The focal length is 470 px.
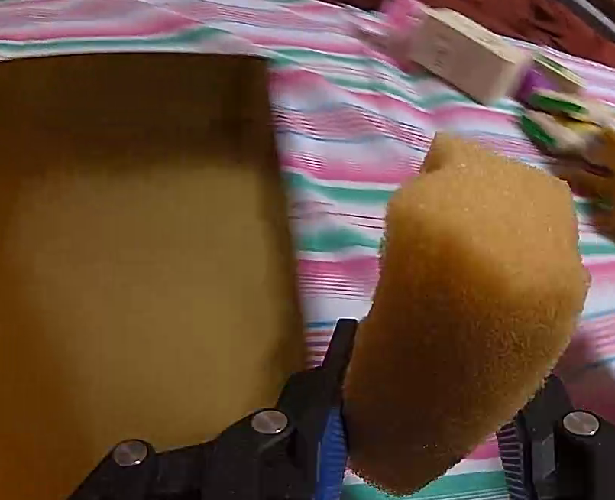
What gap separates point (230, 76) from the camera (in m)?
0.29

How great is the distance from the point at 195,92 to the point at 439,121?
0.20 meters

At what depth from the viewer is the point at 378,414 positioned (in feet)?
0.27

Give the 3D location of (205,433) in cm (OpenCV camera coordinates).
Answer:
(-4.6, 7.7, 18.7)

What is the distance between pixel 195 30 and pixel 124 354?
295mm

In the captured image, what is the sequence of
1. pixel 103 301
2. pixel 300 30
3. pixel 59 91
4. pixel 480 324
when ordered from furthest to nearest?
pixel 300 30
pixel 59 91
pixel 103 301
pixel 480 324

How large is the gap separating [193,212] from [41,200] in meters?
0.10

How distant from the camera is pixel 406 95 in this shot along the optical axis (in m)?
0.38

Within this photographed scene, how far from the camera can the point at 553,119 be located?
1.178ft

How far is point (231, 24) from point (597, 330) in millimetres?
396

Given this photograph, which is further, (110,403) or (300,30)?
(300,30)

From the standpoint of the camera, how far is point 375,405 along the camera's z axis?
3.22 inches

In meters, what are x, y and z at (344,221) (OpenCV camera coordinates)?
(0.021, -0.016, 0.260)

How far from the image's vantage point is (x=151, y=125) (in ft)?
1.01

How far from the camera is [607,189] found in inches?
12.21

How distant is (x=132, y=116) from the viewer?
0.30 meters

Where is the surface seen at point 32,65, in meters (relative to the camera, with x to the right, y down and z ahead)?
(-0.195, -0.115, 0.263)

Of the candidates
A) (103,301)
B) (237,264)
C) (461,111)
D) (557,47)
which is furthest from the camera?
(557,47)

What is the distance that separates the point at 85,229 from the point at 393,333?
0.735 ft

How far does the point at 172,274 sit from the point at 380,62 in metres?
0.28

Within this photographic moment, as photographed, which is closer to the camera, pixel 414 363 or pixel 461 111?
pixel 414 363

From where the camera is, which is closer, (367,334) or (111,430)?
(367,334)

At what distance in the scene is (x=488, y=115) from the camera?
1.231 ft
